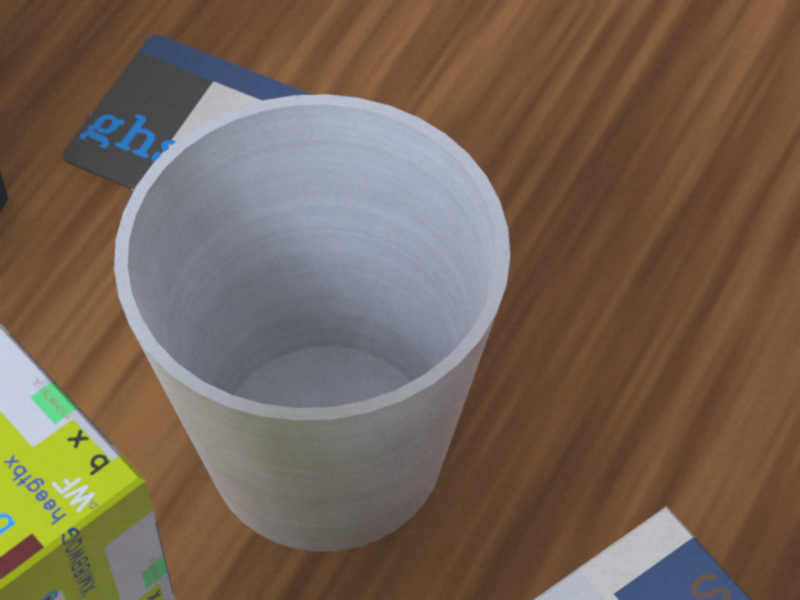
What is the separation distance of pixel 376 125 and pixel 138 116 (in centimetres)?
13.4

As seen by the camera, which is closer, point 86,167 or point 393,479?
point 393,479

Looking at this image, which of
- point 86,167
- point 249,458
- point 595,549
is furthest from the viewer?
point 86,167

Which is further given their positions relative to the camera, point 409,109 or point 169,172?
point 409,109

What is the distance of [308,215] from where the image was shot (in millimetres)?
477

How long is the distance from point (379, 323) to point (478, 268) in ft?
0.21

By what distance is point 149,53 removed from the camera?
57.6 centimetres

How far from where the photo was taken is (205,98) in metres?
0.57

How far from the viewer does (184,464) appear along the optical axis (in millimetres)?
500

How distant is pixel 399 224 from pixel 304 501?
0.07 meters

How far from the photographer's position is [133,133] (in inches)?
22.03

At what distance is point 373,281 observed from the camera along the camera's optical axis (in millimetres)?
492

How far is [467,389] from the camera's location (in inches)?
17.49

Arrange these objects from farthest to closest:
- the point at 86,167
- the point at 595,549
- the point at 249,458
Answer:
the point at 86,167 > the point at 595,549 > the point at 249,458

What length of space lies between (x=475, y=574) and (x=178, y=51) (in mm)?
194

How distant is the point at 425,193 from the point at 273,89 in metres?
0.12

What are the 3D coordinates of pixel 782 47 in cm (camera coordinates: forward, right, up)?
(57.8, 11.7, 7.7)

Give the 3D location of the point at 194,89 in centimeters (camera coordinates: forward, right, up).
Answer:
(56.9, -6.2, 6.3)

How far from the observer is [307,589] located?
1.576 feet

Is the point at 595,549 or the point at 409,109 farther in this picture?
the point at 409,109

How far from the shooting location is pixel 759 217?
1.783 ft

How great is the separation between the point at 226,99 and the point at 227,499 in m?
0.14

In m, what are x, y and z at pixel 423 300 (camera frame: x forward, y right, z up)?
(0.483, 0.006, 0.000)
